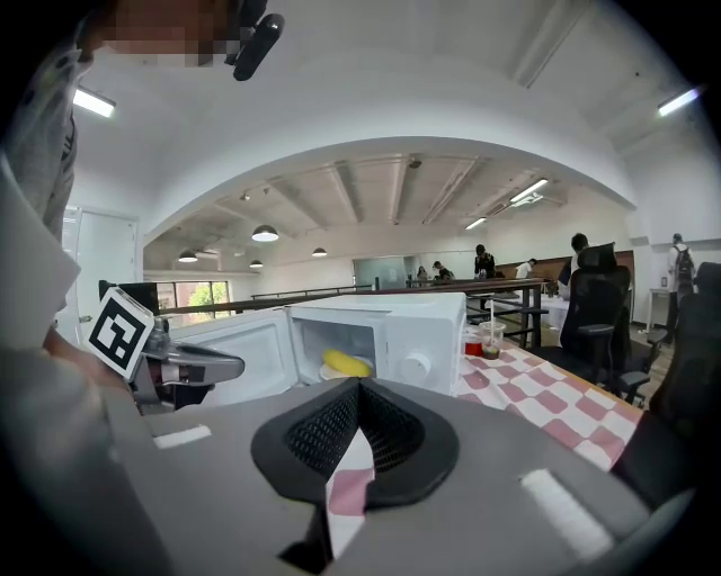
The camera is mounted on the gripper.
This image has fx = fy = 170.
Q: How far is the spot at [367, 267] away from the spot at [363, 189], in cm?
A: About 237 cm apart.
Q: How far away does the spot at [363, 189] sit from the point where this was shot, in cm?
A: 402 cm or so.
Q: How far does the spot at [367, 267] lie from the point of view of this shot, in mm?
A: Roughly 5472 mm from the viewpoint.
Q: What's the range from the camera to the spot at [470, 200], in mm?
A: I'd say 4126 mm.
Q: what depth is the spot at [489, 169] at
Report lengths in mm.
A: It's about 2694 mm away.
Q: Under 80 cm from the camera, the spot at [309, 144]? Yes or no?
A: No.
